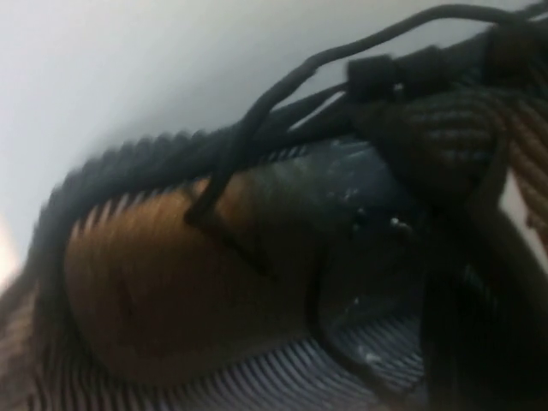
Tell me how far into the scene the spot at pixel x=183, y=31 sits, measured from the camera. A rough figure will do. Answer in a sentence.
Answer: The camera depth at the spot at pixel x=183, y=31 is 17 cm.
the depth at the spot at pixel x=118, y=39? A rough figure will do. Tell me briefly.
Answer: The spot at pixel x=118, y=39 sits 17 cm from the camera.
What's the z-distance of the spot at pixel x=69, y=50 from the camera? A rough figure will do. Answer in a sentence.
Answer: The estimated depth of the spot at pixel x=69, y=50 from the camera is 17 cm.
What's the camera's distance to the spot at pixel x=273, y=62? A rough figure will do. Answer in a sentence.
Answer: From the viewpoint of this photo, the spot at pixel x=273, y=62 is 18 cm away.
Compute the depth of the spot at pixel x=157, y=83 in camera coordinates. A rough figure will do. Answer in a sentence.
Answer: The estimated depth of the spot at pixel x=157, y=83 from the camera is 18 cm.
